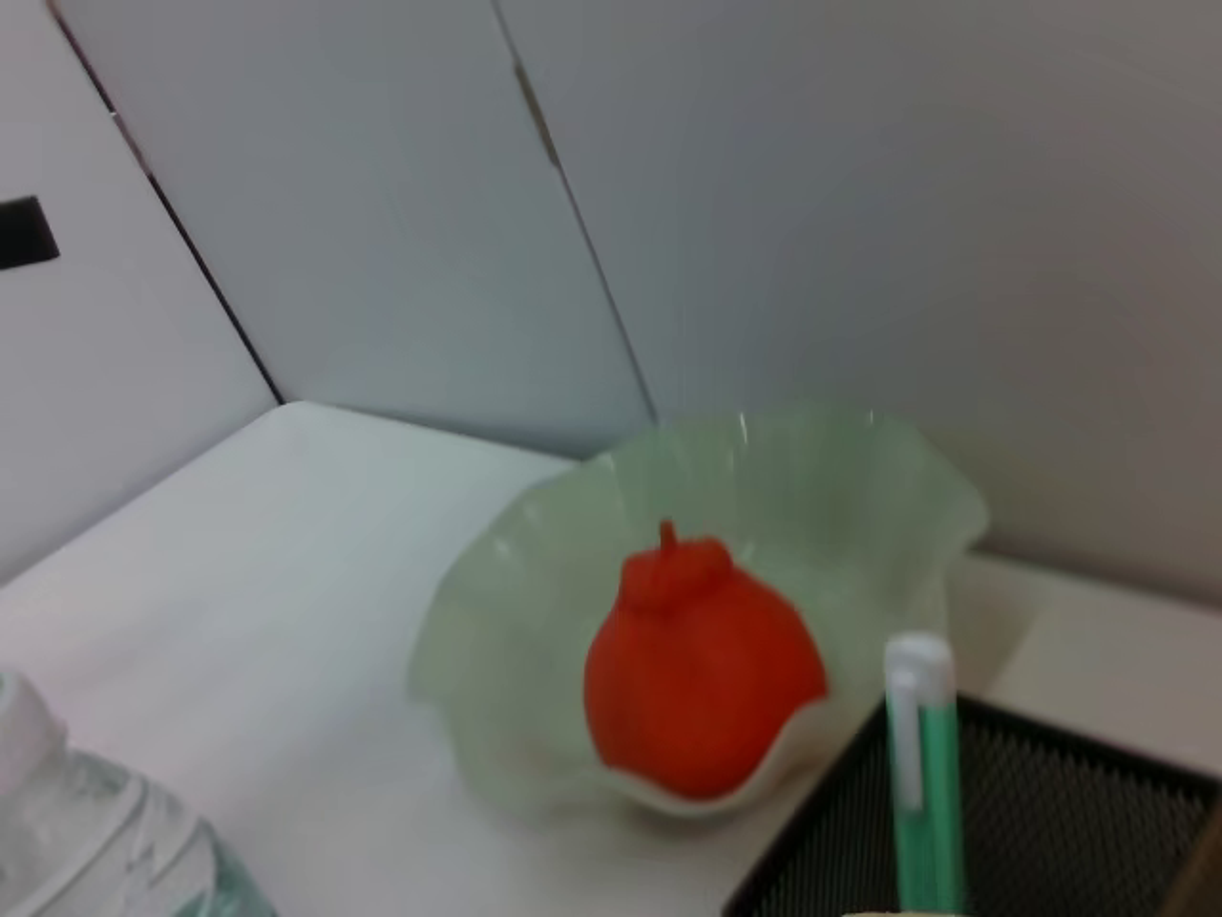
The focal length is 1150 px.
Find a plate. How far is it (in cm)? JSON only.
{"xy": [480, 633], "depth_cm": 46.6}
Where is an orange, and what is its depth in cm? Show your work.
Location: (697, 669)
Endpoints: (604, 759), (765, 585)
Size in the image = sqrt((765 - 604)^2 + (759 - 585)^2) = 237 px
Actual size: about 8.3 cm
Depth = focal length * actual size / size in the image = 1150 * 8.3 / 237 = 40.3 cm
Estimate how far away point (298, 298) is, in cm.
77.1
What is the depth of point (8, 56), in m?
0.720
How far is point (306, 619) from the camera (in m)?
0.600
